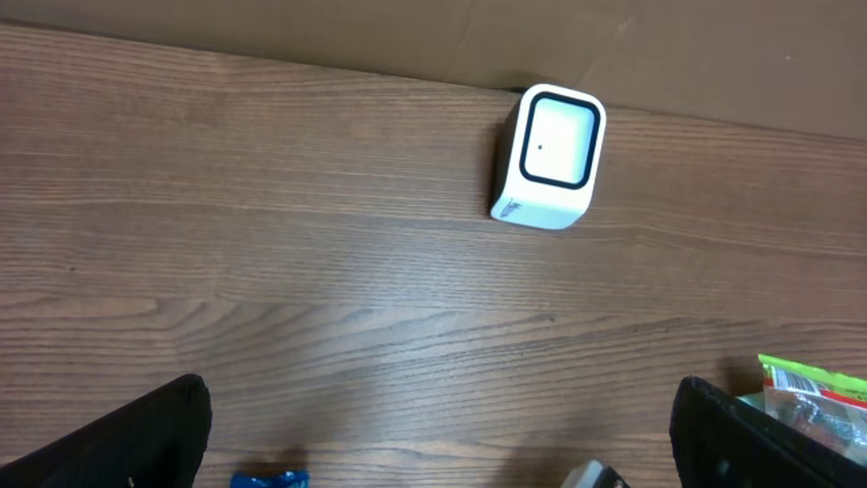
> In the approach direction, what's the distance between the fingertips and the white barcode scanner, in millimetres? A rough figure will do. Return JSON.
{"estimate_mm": 354}
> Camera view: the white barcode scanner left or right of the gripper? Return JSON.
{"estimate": "right"}
